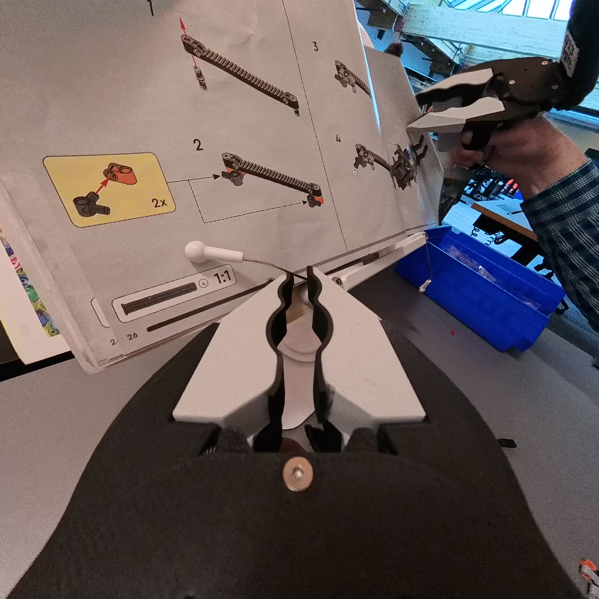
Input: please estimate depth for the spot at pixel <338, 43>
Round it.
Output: 0.18 m
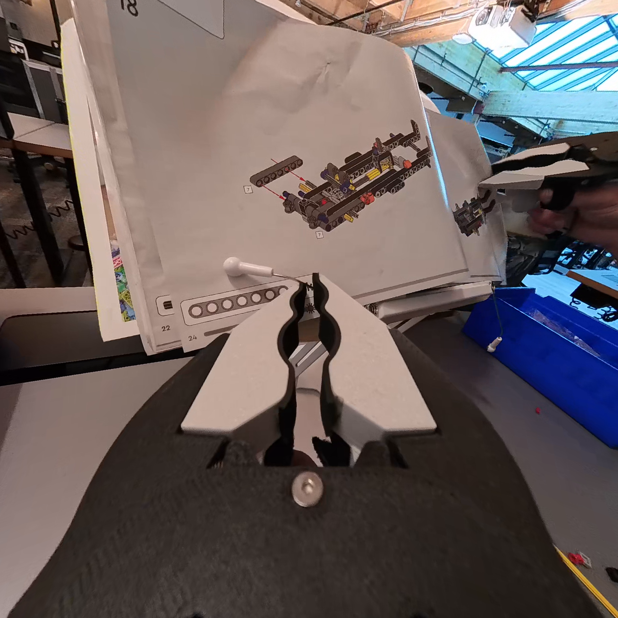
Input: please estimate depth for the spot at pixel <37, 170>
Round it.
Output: 2.83 m
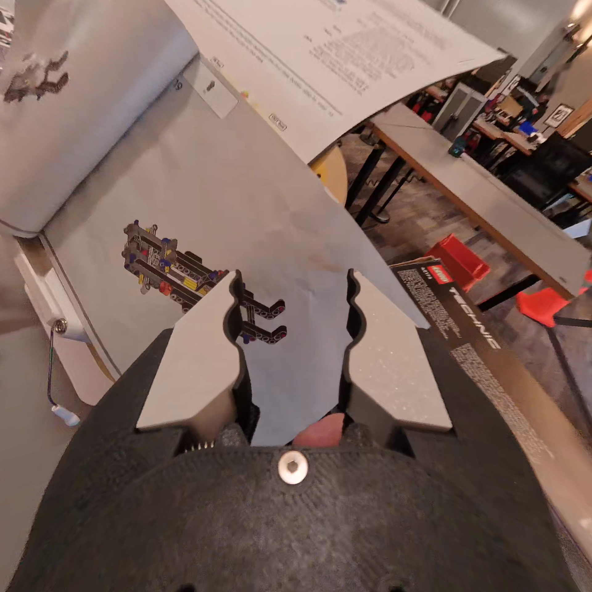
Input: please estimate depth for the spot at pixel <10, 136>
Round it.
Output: 0.19 m
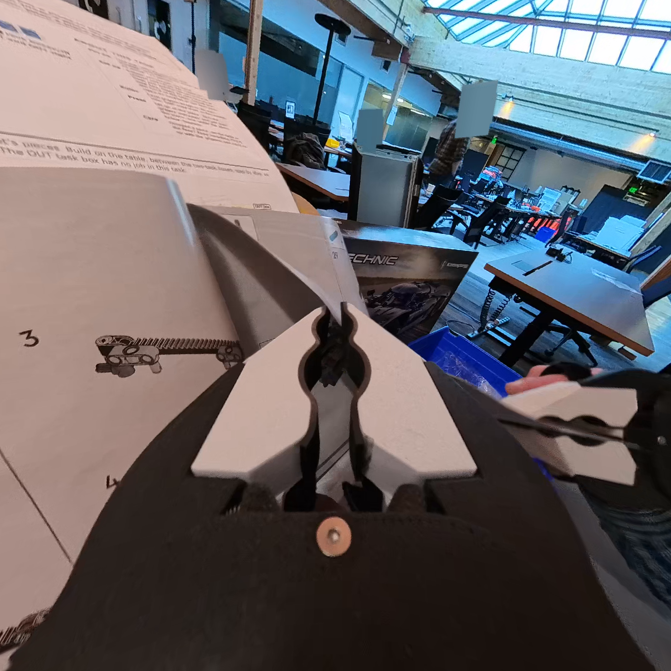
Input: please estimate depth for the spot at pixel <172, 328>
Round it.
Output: 0.13 m
